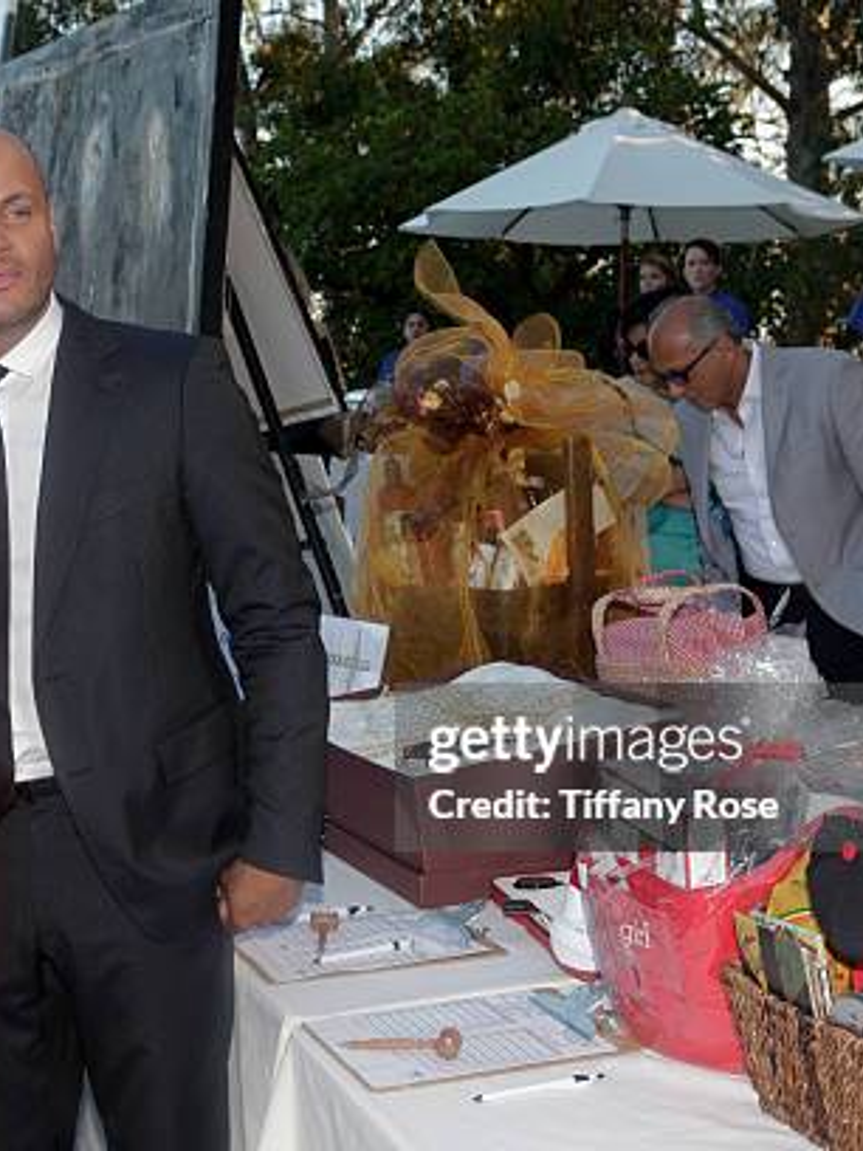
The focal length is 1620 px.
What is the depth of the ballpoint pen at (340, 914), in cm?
200.3
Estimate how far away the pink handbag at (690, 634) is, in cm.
219.3
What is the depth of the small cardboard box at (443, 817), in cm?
200.8
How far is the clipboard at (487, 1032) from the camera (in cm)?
160.4
